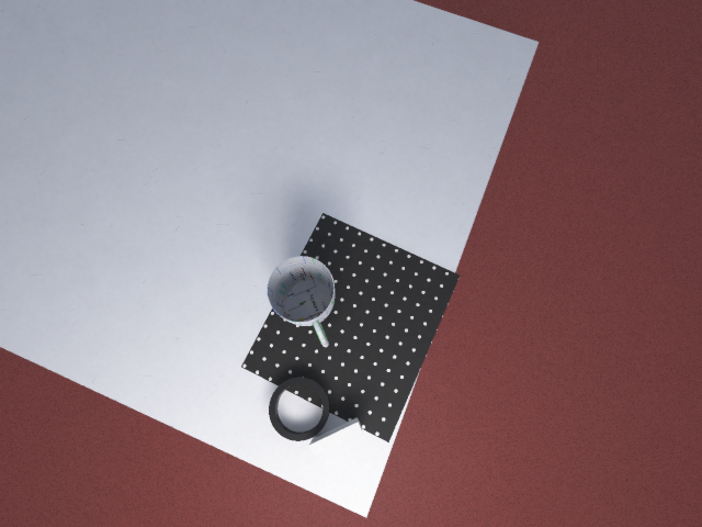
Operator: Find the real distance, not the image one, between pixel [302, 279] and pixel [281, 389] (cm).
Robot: 18.5 cm
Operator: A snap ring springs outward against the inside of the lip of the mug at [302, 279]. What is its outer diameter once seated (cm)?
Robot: 9.6 cm
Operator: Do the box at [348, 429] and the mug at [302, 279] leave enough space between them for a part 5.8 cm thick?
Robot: yes
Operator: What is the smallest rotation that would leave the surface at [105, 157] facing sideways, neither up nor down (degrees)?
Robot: 90 degrees
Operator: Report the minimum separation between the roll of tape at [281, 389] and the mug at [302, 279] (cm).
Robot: 6.1 cm
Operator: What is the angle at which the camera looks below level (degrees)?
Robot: 75 degrees
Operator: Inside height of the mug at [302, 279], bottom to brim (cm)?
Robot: 12.2 cm
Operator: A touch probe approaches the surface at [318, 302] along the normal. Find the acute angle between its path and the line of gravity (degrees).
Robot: 0 degrees
